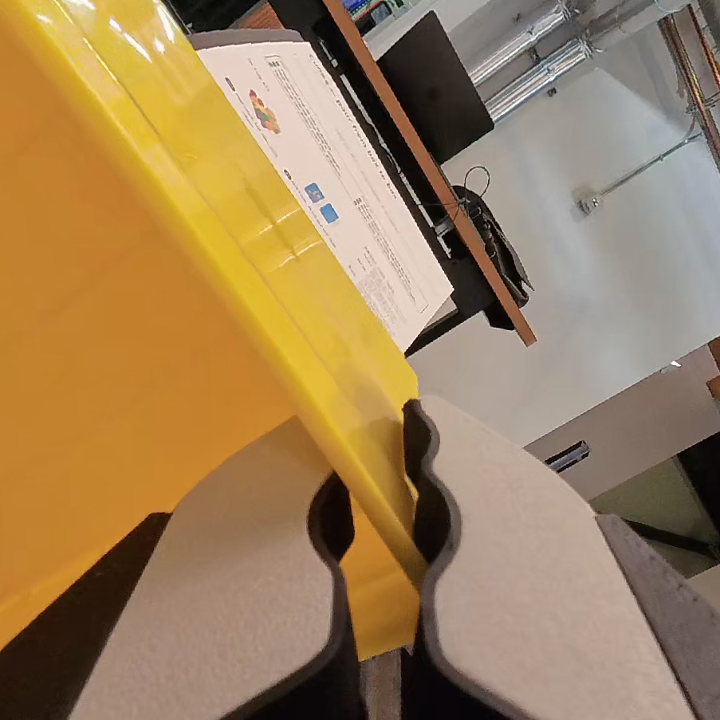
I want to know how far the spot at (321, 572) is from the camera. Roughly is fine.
approximately 8 cm

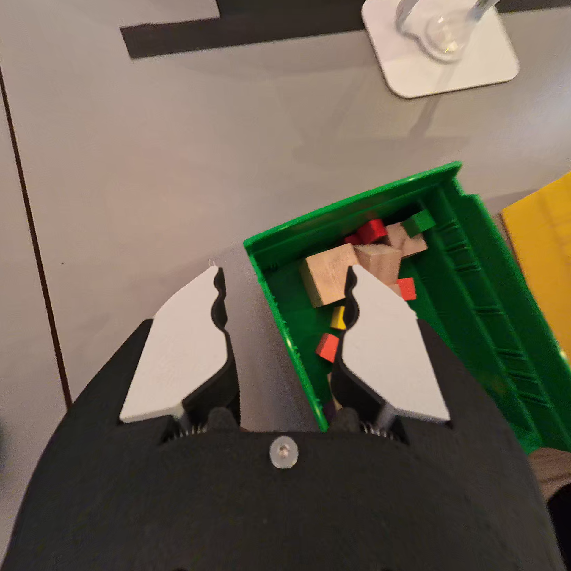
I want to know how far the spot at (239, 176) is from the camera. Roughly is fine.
approximately 30 cm

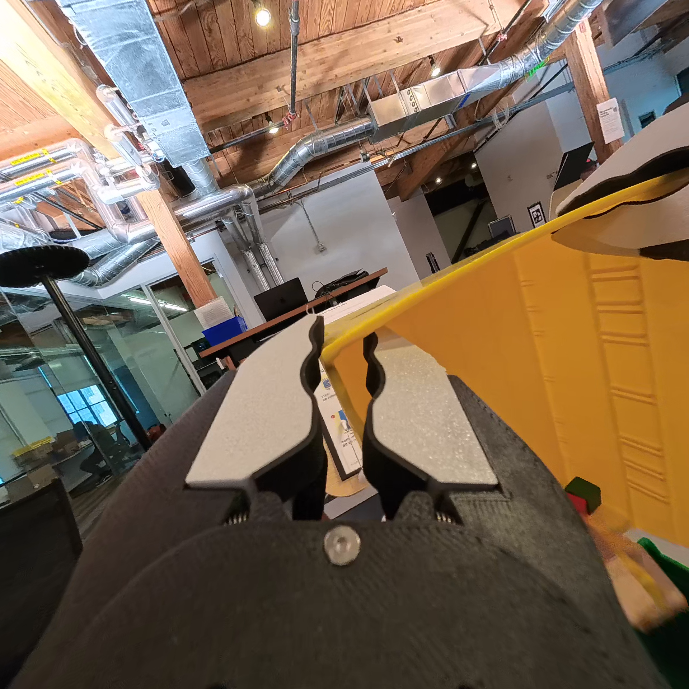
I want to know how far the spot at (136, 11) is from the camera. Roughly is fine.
approximately 125 cm

